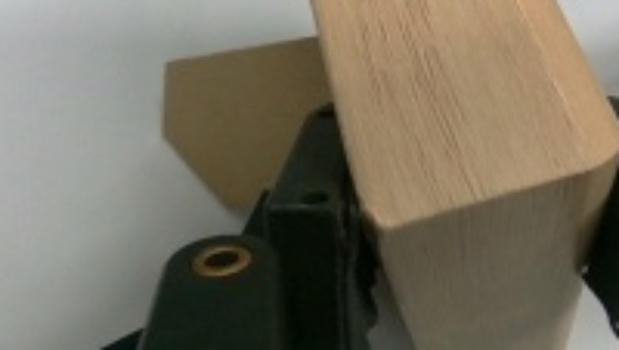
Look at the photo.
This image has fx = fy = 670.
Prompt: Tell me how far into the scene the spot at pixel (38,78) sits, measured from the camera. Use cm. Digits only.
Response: 20.1

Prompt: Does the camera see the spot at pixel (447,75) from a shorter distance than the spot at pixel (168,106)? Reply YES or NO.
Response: YES.

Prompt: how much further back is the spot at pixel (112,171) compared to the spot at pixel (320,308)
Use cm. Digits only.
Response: 11.2

